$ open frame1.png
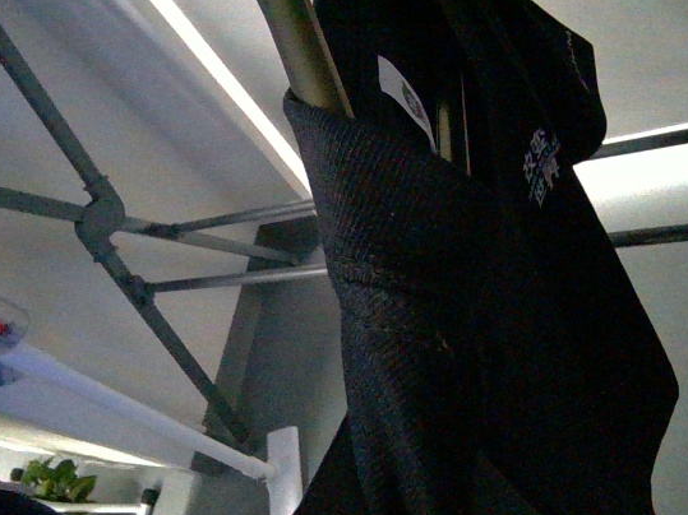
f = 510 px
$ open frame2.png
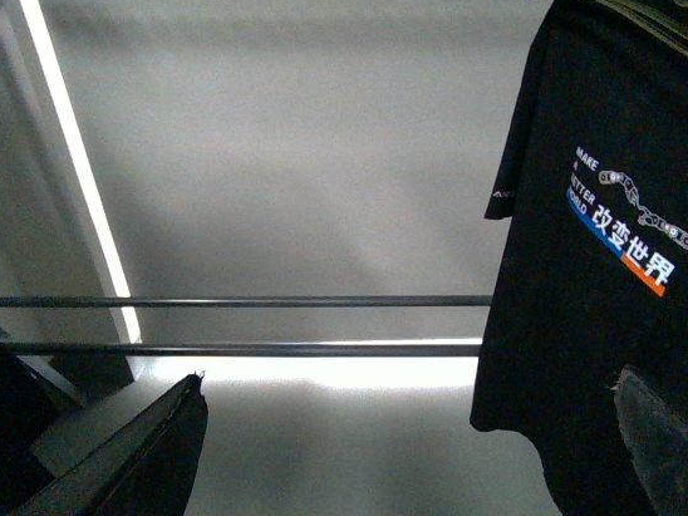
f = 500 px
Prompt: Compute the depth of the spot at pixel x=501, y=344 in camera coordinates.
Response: ~829 millimeters

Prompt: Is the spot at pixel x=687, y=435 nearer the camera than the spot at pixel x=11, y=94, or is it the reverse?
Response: the spot at pixel x=687, y=435

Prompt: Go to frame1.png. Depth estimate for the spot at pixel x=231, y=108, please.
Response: ~1521 millimeters

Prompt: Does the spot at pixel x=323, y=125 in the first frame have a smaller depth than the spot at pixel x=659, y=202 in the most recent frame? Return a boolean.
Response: true

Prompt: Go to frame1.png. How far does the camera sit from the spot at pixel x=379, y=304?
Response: ~63 millimeters

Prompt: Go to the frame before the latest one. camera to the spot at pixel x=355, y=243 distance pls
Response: ~65 millimeters

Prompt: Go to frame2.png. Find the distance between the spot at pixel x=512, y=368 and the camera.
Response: ~838 millimeters

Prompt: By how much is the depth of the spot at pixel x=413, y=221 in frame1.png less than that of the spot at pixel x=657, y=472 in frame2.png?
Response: 22 millimeters

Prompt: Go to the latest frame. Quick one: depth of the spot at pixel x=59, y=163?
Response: ~1474 millimeters

